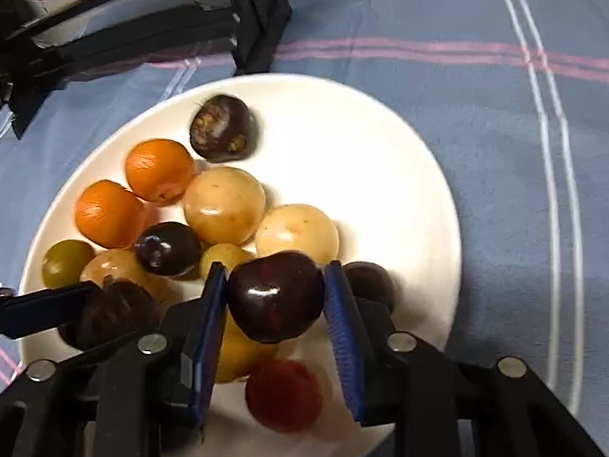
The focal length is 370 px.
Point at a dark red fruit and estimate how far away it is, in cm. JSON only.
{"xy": [276, 298], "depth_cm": 10.6}
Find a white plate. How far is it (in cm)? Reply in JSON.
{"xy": [373, 158], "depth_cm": 19.2}
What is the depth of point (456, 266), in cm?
13.3
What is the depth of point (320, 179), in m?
0.209
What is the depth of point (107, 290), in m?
0.150
